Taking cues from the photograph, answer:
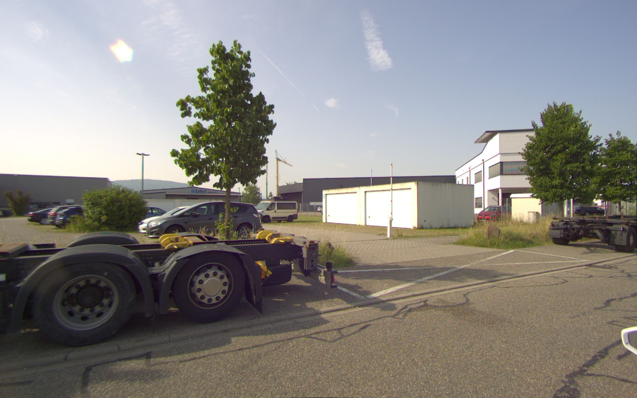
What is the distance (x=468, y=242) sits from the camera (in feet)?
41.7

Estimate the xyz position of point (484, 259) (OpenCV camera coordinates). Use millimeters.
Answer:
(4647, 1598, 9296)

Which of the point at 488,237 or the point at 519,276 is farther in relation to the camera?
the point at 488,237

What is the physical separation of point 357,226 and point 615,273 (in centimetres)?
1529

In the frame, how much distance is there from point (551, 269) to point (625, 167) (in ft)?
52.0

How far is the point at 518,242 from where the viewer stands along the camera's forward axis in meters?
12.6

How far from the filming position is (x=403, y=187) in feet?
73.6

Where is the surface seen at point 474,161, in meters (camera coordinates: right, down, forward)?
(24.34, -6.14, 51.79)

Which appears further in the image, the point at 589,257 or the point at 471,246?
the point at 471,246

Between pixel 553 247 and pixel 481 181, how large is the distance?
39066 millimetres

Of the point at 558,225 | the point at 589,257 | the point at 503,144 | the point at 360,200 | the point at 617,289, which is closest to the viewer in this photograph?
the point at 617,289

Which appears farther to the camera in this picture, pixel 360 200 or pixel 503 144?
pixel 503 144

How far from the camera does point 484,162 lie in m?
46.1

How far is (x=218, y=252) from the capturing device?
4.30 meters

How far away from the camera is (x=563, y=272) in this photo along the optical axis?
25.9ft

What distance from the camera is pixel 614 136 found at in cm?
1936

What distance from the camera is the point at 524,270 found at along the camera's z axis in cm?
800

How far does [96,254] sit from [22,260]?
3.91ft

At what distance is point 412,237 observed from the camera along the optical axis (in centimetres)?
1417

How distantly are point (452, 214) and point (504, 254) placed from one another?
13.5 meters

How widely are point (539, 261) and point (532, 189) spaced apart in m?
8.76

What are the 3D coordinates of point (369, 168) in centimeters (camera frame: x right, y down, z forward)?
(776, -500, 5179)

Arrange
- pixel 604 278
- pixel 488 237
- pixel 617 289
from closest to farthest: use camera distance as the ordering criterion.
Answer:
1. pixel 617 289
2. pixel 604 278
3. pixel 488 237
